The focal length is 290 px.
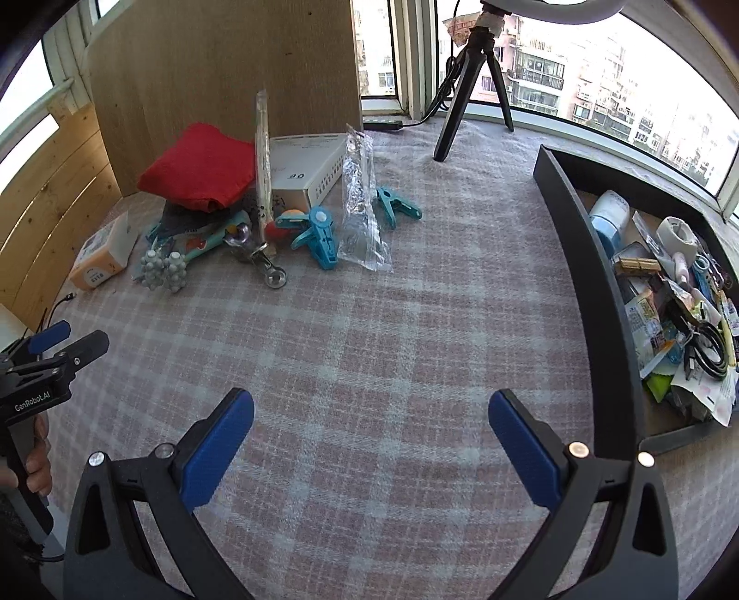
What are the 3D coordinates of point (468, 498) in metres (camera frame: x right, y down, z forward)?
(0.058, 0.113, 0.134)

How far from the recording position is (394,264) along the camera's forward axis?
227 mm

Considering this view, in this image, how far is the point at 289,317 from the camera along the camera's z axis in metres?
0.211

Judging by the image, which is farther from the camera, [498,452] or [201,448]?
[498,452]

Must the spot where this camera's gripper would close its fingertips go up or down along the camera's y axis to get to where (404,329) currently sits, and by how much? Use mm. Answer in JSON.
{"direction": "up", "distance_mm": 21}

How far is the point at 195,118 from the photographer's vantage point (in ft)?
0.976

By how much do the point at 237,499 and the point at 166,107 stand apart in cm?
52.2

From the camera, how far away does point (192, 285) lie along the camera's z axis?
0.241 metres

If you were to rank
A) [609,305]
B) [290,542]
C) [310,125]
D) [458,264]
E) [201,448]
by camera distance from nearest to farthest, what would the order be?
[201,448], [290,542], [609,305], [458,264], [310,125]

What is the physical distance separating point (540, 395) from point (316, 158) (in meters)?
0.296

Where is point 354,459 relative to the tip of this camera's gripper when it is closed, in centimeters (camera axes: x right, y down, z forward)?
(-1.1, 5.5, 2.5)

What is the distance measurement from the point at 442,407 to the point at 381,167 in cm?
26.8

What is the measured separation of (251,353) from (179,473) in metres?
0.149

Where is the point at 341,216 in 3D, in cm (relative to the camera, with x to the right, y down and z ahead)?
(-2.9, -8.8, 26.6)

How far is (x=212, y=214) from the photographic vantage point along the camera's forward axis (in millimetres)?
232

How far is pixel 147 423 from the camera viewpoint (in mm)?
170

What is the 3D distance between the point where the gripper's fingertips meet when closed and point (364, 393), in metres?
0.050

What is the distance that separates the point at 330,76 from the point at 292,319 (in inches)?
11.58

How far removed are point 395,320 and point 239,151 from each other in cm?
22.3

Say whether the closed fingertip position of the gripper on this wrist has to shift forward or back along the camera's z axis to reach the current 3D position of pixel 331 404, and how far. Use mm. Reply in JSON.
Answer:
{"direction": "forward", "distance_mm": 45}

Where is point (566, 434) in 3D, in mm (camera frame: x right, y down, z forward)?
(131, 85, 143)

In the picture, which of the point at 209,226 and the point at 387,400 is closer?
the point at 387,400

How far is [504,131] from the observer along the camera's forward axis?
353 millimetres

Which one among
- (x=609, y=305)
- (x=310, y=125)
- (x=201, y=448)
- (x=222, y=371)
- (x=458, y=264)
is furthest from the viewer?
(x=310, y=125)

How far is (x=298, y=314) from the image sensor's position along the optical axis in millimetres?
212

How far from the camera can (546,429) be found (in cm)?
7.3

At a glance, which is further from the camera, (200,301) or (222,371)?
(200,301)
